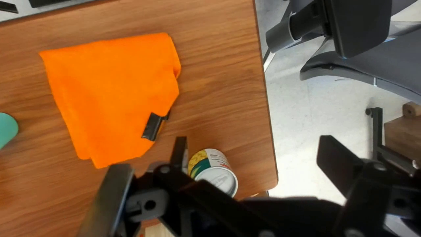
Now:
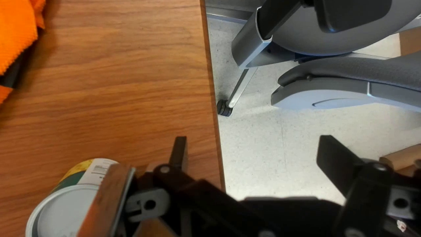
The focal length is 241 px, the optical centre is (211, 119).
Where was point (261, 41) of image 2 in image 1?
[293, 41]
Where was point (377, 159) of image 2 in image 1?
[401, 106]
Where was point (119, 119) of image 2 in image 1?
[216, 127]
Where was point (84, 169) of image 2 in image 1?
[206, 157]
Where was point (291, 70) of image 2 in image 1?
[317, 56]
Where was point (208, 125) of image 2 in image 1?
[266, 124]
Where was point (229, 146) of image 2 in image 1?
hidden
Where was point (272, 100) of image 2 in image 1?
[301, 77]
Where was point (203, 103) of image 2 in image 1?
[263, 111]
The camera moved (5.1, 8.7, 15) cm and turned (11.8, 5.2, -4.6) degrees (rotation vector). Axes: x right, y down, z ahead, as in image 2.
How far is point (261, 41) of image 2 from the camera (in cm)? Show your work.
Same point in image 1: (293, 41)
Lens distortion: small
With the camera's turn undone = (293, 41) rotated by (-11.8, -5.2, 4.6) degrees = (270, 100)
Shift in y = 100 - 41 = 59 px
Pixels from centre = 100 - 119 = -19 px
Depth = (focal length × move down - pixels from centre × move ahead) / shift = (241 × 8.7 - (-19) × 15) / 59 = (2096.7 - (-285)) / 59 = 2381.7 / 59 = 40.4 cm
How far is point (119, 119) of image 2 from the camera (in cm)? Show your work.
Same point in image 1: (216, 127)
Lens distortion: small
With the camera's turn undone = (216, 127) rotated by (-11.8, -5.2, 4.6) degrees = (191, 177)
Shift in x = 191 - 119 = 72 px
Pixels from centre = 191 - 211 = -20 px
Depth = (focal length × move right - pixels from centre × move ahead) / shift = (241 × 5.1 - (-20) × 15) / 72 = (1229.1 - (-300)) / 72 = 1529.1 / 72 = 21.2 cm
